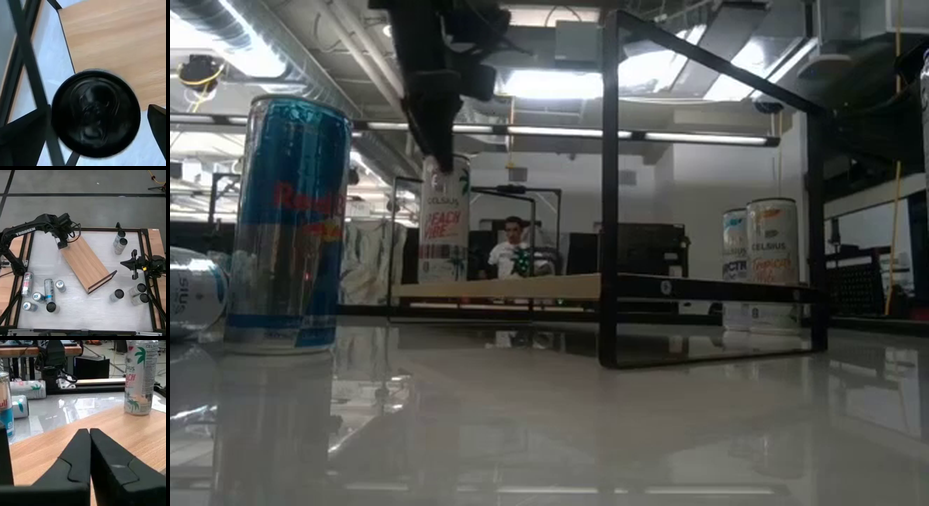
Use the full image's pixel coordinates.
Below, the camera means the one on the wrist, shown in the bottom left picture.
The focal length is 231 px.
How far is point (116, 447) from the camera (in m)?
0.088
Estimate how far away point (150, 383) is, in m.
0.445
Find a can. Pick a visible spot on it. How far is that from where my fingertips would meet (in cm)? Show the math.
Where the fingertips would meet: at (88, 445), depth ≈ 10.9 cm
Can: at (141, 375), depth ≈ 43.7 cm
Ahead = object depth - fingertip depth = 43.7 - 10.9 = 32.8 cm
Right of the fingertips ≈ 13.3 cm
Down from the fingertips ≈ -7.7 cm
Distance = √(ahead² + right² + down²) = √(32.8² + 13.3² + (-7.7)²) = 36.2 cm
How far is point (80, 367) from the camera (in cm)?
274.4
